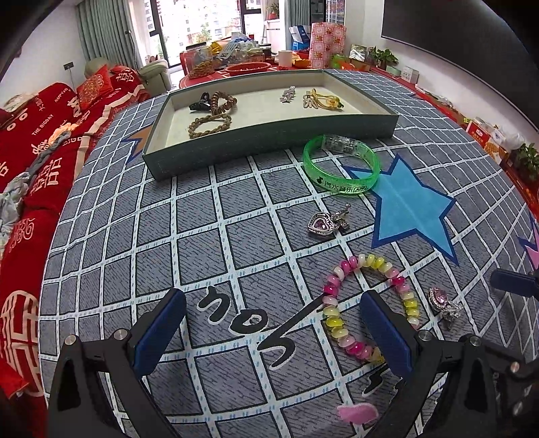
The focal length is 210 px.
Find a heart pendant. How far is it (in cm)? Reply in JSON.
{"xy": [325, 223], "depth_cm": 14.4}
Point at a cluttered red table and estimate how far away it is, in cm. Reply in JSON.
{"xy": [243, 66], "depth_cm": 68.8}
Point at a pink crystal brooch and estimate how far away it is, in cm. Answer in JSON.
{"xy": [441, 305], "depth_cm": 10.2}
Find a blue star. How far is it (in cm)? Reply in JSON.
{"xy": [408, 205], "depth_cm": 15.7}
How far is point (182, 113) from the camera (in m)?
0.278
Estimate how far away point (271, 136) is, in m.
0.184
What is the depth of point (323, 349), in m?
0.102
